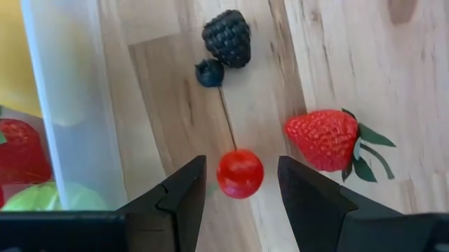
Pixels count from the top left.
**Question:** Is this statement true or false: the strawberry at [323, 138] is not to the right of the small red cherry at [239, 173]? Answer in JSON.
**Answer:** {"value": "false"}

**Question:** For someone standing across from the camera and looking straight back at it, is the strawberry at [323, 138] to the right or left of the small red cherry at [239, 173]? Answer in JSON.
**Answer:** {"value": "left"}

